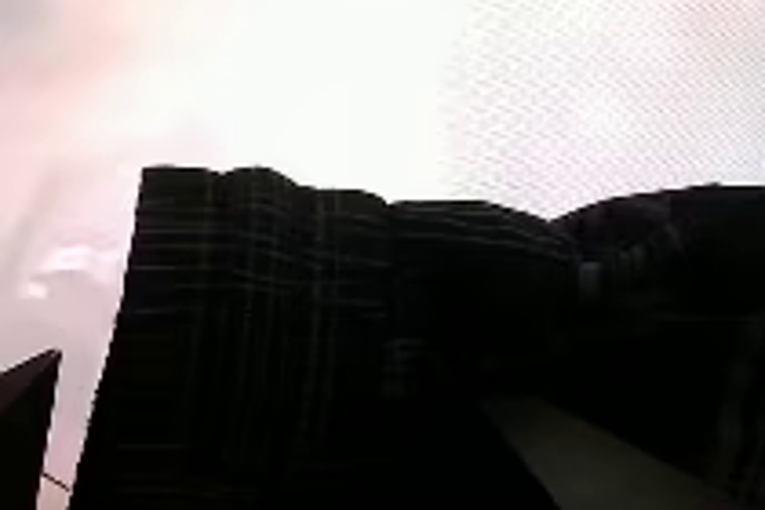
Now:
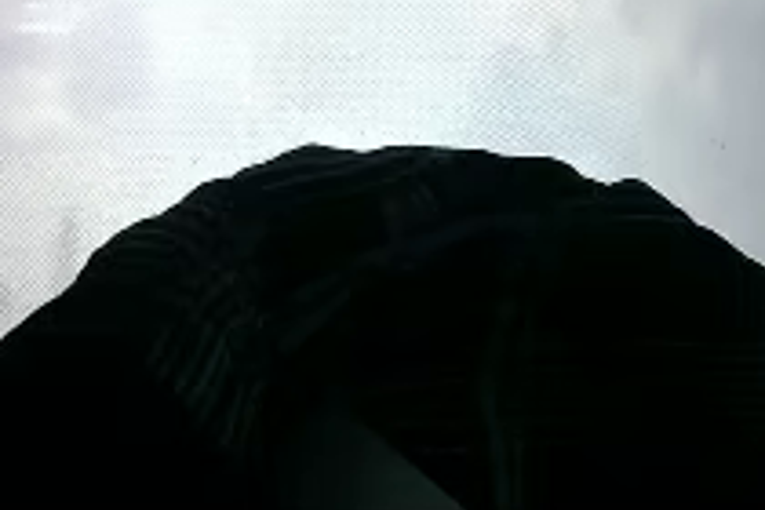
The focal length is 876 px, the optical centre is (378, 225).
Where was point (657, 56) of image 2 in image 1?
out of view
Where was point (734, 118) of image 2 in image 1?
out of view
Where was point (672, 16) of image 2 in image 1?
out of view
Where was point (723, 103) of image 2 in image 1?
out of view
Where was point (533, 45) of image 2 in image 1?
out of view
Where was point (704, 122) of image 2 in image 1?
out of view
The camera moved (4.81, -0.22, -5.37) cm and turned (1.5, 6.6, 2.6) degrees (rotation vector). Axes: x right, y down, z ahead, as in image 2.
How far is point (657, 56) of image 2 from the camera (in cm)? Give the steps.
Same point in image 1: out of view, so can't triangulate
Depth by eye ≈ 23.4 cm
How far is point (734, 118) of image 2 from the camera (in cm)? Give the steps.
Same point in image 1: out of view, so can't triangulate
Depth by eye ≈ 23.1 cm
